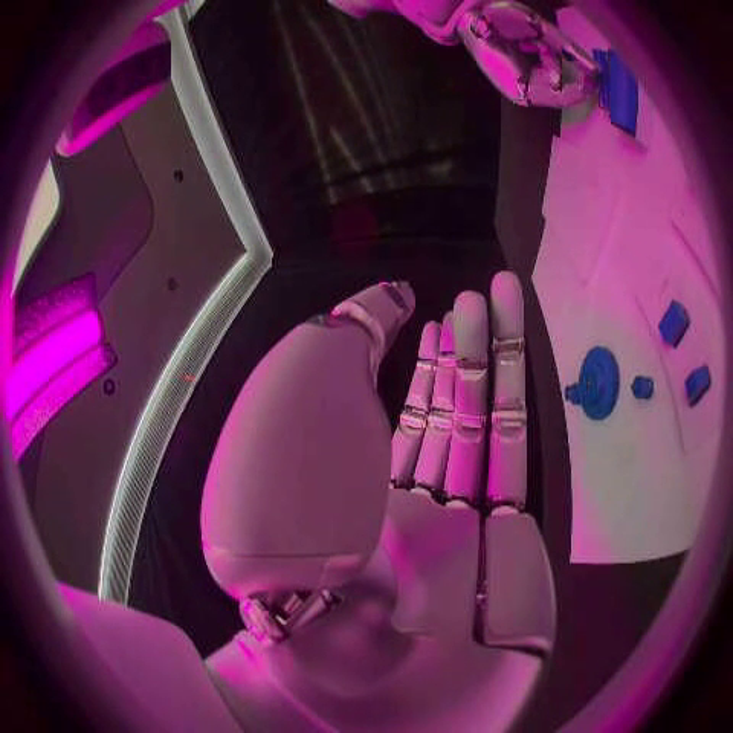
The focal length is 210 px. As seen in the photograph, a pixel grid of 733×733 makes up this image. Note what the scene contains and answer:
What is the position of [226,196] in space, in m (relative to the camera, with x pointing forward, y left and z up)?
(1.055, 1.006, 0.957)

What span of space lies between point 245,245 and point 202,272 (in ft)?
1.190

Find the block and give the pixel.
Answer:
[619, 90]

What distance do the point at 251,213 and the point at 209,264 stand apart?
17.98 inches

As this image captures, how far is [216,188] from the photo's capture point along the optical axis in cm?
97.7

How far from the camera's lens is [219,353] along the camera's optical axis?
1.131m

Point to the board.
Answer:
(626, 260)

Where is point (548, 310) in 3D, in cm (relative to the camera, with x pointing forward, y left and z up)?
(25.3, -29.5, 7.1)

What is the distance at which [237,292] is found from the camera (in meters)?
1.246

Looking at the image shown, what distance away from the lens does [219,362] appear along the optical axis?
108.8 centimetres

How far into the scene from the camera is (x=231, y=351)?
1093mm

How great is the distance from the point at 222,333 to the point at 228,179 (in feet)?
2.973

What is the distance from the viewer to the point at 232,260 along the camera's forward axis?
1208 millimetres

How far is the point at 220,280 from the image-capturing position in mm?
1155

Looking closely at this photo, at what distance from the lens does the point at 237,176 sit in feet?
3.545

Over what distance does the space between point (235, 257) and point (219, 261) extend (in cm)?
13.4
